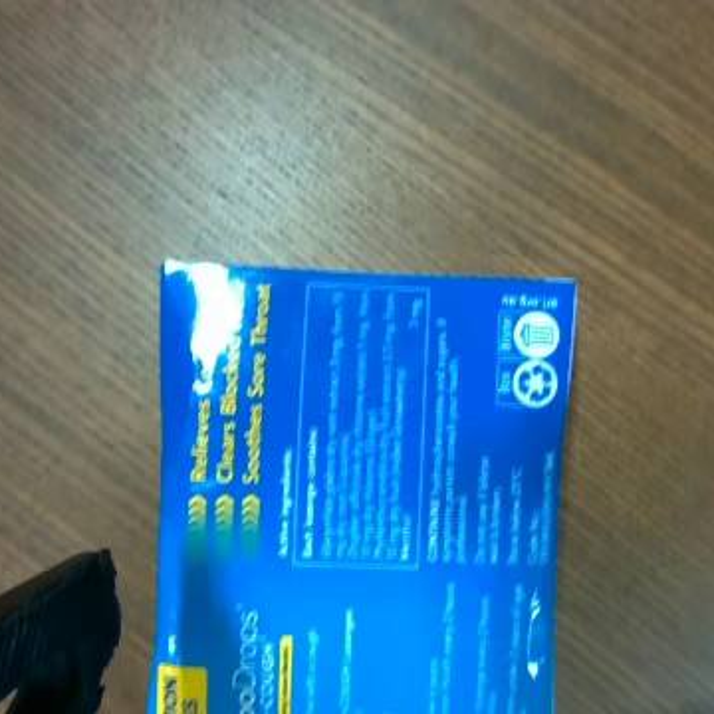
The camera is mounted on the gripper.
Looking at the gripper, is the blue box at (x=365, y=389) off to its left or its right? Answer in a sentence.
Measured against the claw, the blue box lies left.

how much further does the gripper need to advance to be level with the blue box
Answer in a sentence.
The forward offset of the blue box from the gripper's fingertips along the approach axis is 6.0 centimetres.

